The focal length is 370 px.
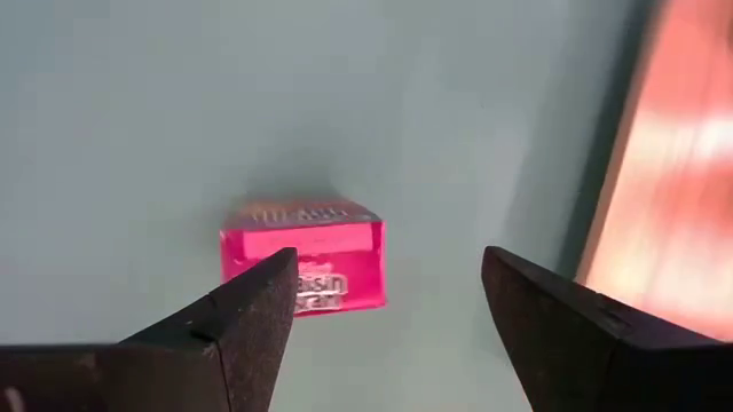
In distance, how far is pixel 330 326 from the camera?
28.8cm

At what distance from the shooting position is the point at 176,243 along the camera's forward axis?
0.258 metres

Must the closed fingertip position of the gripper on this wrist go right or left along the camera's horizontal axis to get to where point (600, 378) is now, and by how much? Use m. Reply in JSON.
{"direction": "right", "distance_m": 0.030}

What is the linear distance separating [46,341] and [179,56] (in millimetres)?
208

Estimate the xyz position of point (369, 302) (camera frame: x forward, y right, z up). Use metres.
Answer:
(0.165, 0.002, -0.044)

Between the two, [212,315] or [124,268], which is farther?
[124,268]

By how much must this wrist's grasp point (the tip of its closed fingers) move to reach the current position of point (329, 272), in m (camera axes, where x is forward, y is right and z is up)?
(0.051, -0.026, -0.012)

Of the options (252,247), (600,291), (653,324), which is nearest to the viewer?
(653,324)

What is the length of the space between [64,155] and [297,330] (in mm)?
196

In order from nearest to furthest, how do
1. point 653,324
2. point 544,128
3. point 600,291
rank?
point 653,324
point 600,291
point 544,128

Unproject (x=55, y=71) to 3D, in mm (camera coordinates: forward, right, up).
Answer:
(232, -195, 83)

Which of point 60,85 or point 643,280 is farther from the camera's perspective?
point 643,280

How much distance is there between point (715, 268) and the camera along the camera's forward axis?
0.320 meters

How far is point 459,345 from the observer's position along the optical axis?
1.041ft

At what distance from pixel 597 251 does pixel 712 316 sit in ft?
0.466

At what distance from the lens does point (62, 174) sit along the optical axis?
0.780 ft

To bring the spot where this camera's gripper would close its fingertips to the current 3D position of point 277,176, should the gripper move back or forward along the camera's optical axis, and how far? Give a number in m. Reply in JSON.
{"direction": "forward", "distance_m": 0.161}

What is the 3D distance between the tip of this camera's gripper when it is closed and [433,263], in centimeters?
20.3

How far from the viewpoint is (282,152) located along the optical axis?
0.269 m

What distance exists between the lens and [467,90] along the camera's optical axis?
0.299m

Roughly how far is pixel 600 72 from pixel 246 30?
0.300m

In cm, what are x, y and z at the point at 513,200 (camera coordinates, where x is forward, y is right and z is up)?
(31.8, 12.7, 0.2)

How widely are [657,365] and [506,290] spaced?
0.135 feet

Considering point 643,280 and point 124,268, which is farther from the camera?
point 643,280

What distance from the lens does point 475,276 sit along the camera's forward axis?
1.034 feet

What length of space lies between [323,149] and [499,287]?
0.199 m

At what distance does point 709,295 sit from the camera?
1.051 feet
